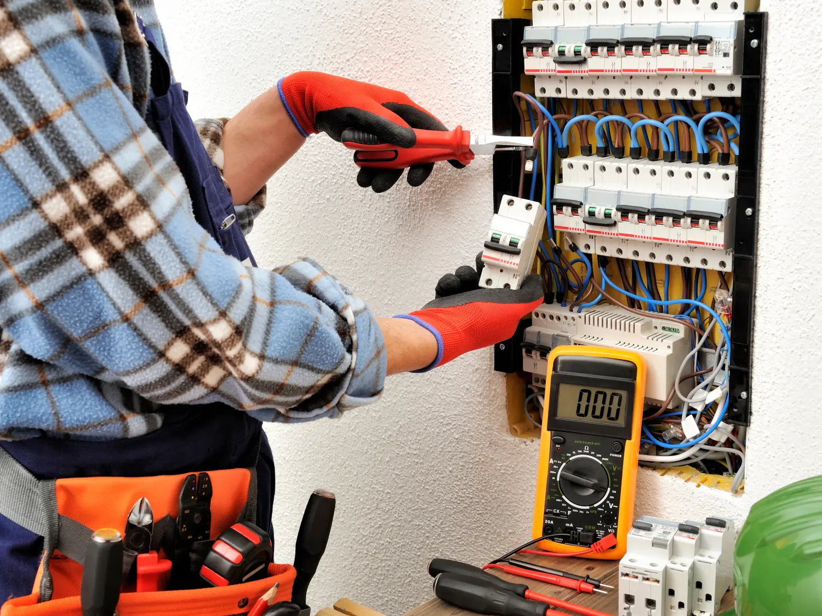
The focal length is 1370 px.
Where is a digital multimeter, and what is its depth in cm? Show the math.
Location: (589, 448)
Endpoints: (580, 550), (599, 347)
Span in the image = √((599 - 580)² + (550 - 347)²) = 204 px
Real span ≈ 18.3 cm
Depth = focal length × real span / span in the image = 1370 × 18.3 / 204 = 122.9 cm
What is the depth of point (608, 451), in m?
1.225
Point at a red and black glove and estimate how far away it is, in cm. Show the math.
Location: (363, 115)
Endpoints: (280, 80), (460, 167)
Span in the image = √((460 - 280)² + (167 - 80)²) = 200 px
Real span ≈ 18.7 cm
Depth = focal length × real span / span in the image = 1370 × 18.7 / 200 = 128.1 cm
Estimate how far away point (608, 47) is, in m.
1.184
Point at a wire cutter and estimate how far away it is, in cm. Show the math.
Location: (426, 148)
Endpoints: (345, 146), (532, 143)
Span in the image = √((532 - 345)² + (146 - 143)²) = 187 px
Real span ≈ 17.3 cm
Depth = focal length × real span / span in the image = 1370 × 17.3 / 187 = 126.7 cm
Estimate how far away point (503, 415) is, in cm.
135.7
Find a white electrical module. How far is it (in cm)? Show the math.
Location: (612, 335)
Endpoints: (525, 330), (686, 351)
Span in the image = √((686 - 525)² + (351 - 330)²) = 162 px
Real span ≈ 15.0 cm
Depth = focal length × real span / span in the image = 1370 × 15.0 / 162 = 126.9 cm
